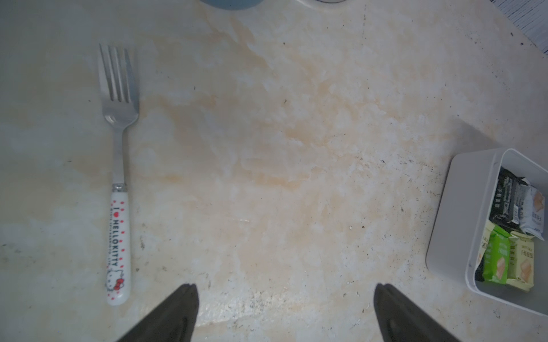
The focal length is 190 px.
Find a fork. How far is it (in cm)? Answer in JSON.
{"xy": [118, 177], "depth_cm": 15.1}
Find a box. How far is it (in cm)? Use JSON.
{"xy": [454, 213], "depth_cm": 27.6}
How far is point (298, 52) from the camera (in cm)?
21.0
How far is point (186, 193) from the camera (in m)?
0.17
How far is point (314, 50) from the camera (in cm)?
21.7
